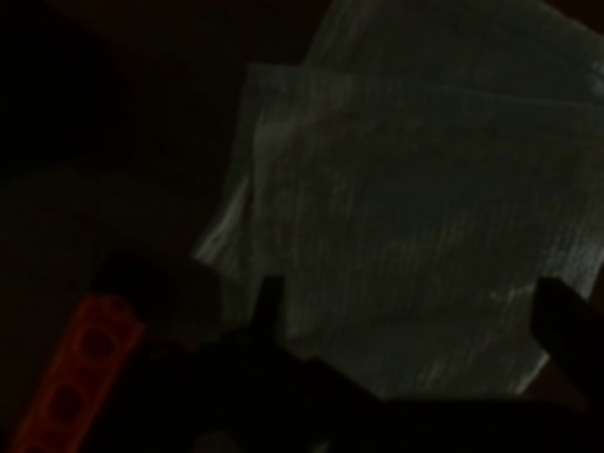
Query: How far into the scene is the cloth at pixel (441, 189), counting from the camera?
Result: 23.4 centimeters
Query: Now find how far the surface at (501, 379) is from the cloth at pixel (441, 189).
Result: 10.9 centimeters
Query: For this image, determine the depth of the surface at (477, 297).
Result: 24.1 centimeters
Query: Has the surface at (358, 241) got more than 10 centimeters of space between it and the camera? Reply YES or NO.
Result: YES
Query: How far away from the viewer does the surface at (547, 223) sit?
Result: 22.5 centimeters
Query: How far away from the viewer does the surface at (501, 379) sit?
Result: 24.4 centimeters
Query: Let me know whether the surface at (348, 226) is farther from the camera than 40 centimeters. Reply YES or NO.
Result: NO
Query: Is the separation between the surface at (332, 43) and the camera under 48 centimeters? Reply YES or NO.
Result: YES
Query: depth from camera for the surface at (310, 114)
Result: 23.1 centimeters
